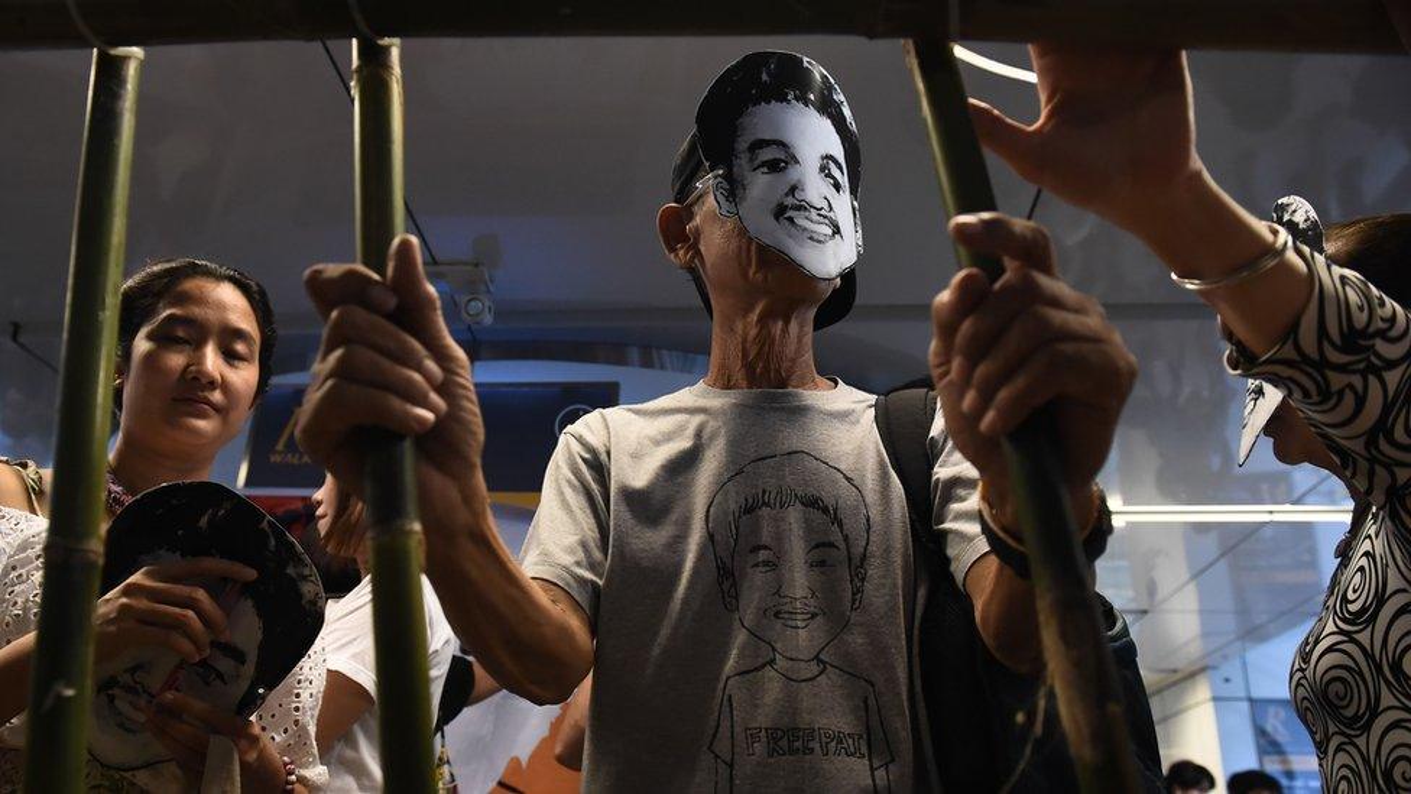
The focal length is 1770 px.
In this image, the depth of the black baseball cap is roughly 1.6 m.
From the viewpoint of this photo, the silver bangle bracelet is 1.1 m away.
The black and white printed mask located at <1259, 389> appears at a camera distance of 1.7 m.
Along the camera's viewing axis, the handheld paper mask on stick located at <247, 609> is 1.3 m out.
Looking through the camera, the surface at <1388, 587> is about 1.3 m away.
In camera coordinates, the surface at <876, 521> has a depth of 1.4 m.
The depth of the surface at <671, 488> is 1.4 m.
